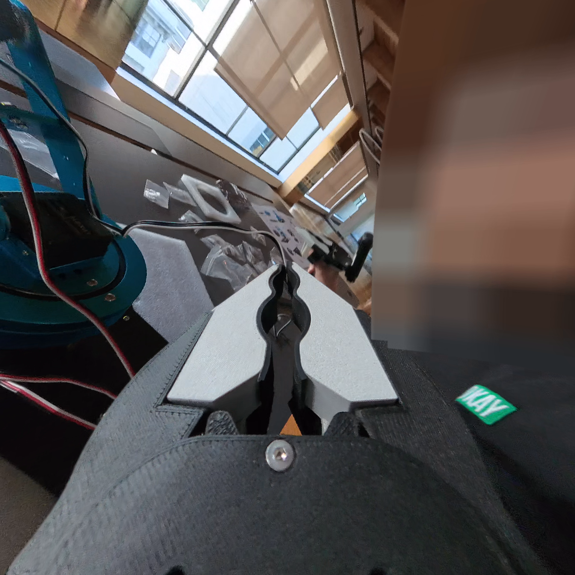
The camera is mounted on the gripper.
Operator: Which sits in front relative to the camera, point (402,408) or point (49,215)?
Robot: Point (402,408).
Operator: Of point (174,112) and point (199,141), which is a longer way from the camera?
Robot: Point (199,141).
Operator: I need to know: is point (487,408) over 0.18 m from the camera? Write 1 for yes and 0 for no.
Robot: 1
Operator: For this image, determine the depth of point (439,378).
Robot: 0.291 m.
